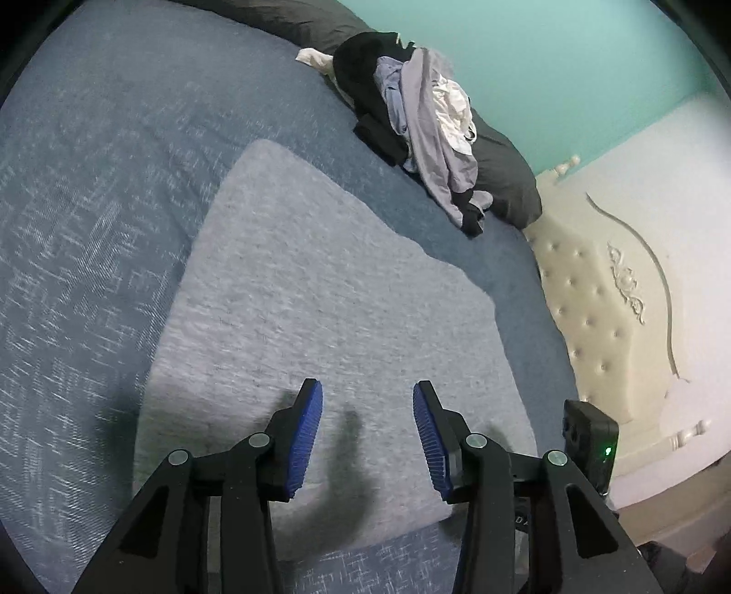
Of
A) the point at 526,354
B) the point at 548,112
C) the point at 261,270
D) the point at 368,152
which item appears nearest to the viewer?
the point at 261,270

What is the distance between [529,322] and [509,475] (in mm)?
820

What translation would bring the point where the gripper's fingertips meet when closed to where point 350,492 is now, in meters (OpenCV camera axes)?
(-0.010, 0.067, 0.018)

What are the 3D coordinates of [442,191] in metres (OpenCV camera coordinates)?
(0.164, -0.282, 0.569)

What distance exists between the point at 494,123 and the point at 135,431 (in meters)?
1.354

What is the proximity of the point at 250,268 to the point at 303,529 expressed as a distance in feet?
0.501

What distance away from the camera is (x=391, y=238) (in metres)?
0.303

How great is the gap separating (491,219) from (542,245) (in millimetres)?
342

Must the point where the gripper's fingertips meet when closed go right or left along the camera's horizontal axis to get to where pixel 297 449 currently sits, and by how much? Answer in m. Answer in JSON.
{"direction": "left", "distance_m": 0.022}

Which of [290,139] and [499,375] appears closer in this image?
[290,139]

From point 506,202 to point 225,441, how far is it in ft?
3.756

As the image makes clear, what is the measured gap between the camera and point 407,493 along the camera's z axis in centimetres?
17.5

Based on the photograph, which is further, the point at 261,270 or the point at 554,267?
the point at 554,267

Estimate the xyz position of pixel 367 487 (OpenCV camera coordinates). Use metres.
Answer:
(0.000, 0.104, 0.158)

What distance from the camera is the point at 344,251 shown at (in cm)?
23.6

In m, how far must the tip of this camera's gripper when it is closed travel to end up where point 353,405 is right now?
0.058

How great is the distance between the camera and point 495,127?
36.42 inches

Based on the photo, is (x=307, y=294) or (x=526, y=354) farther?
(x=526, y=354)

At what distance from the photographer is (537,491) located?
6.4 cm

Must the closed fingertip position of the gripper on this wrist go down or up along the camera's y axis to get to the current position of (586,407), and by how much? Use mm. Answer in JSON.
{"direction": "down", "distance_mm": 31}

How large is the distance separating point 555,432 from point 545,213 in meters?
1.008

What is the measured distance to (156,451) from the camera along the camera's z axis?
91mm

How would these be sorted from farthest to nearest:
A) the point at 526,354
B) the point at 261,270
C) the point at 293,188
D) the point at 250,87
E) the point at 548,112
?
the point at 548,112, the point at 526,354, the point at 250,87, the point at 293,188, the point at 261,270

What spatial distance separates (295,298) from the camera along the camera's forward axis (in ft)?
0.603

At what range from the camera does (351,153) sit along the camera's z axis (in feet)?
1.268

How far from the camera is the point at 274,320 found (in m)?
0.165

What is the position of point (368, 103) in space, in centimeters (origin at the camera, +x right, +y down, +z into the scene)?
(0.3, -42.8, 44.8)
